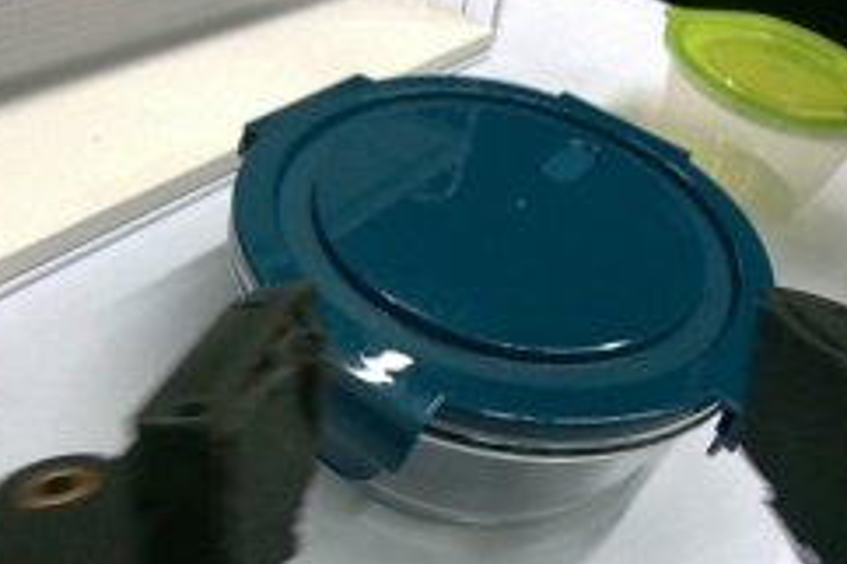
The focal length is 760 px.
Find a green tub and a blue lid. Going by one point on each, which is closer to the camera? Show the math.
Green tub: pixel (778, 68), depth: about 33.9 cm
Blue lid: pixel (512, 225), depth: about 20.4 cm
Comparison: 20.4 < 33.9
Closer to the camera: blue lid
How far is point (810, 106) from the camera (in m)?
0.31
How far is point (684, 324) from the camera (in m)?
0.19
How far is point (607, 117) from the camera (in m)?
0.25
